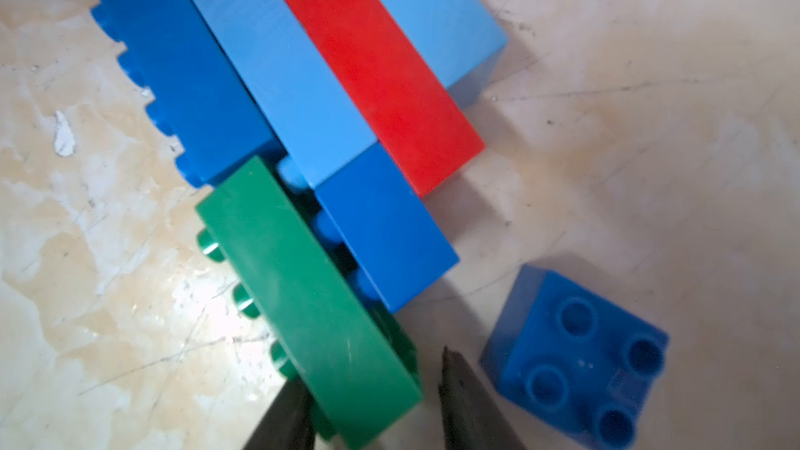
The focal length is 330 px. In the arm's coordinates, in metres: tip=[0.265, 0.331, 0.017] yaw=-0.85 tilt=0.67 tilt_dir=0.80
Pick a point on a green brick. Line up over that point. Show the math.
Green brick: pixel (309, 311)
Going straight down, the gripper lands at: (378, 382)
Error right in the picture ≈ -0.015 m
Error up in the picture ≈ 0.021 m
Picture right, in the arm's axes = (cos(yaw), sin(yaw)) = (cos(-0.85), sin(-0.85)) = (0.660, -0.751)
Picture up, in the arm's axes = (-sin(yaw), cos(yaw)) = (0.751, 0.660)
Move = error right × picture right + error up × picture up = -0.015 × (0.660, -0.751) + 0.021 × (0.751, 0.660) = (0.006, 0.025) m
New position = tip + move = (0.265, 0.331) + (0.006, 0.025) = (0.271, 0.356) m
Distance to move = √(0.006² + 0.025²) = 0.026 m
Lined up before the move (within 0.02 m)? 0.026 ≥ 0.02, so no
